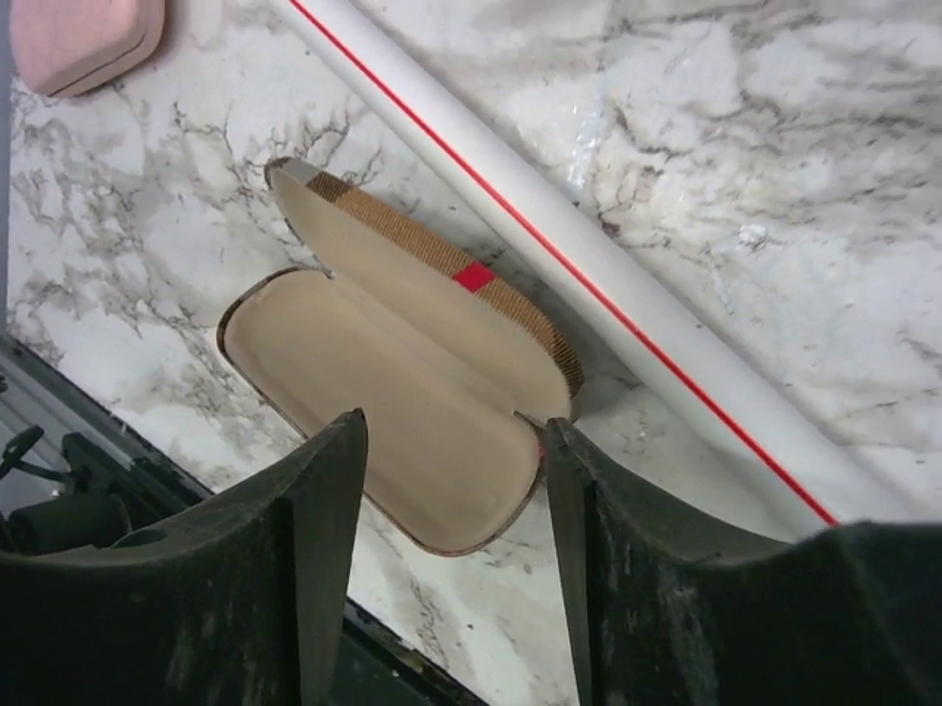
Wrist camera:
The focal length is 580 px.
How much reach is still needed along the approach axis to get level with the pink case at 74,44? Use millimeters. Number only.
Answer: 274
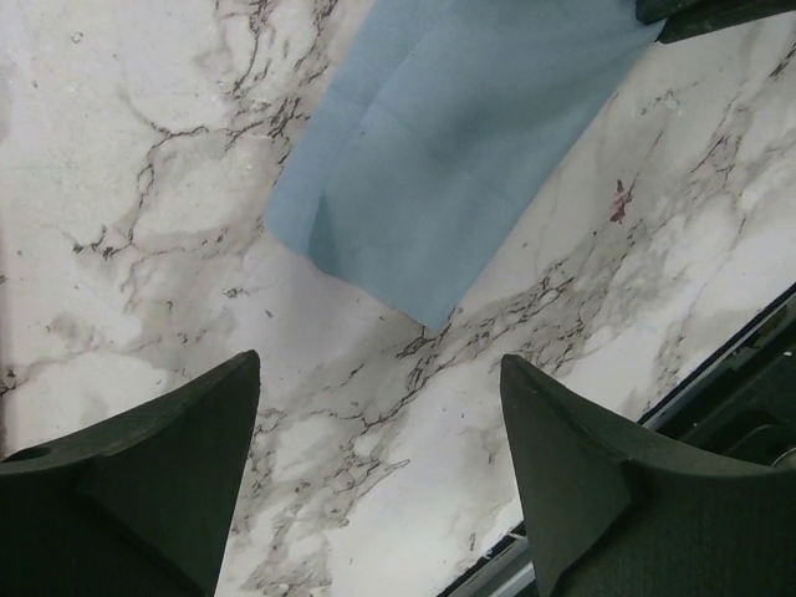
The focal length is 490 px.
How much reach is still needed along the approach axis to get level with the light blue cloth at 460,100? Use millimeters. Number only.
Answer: 61
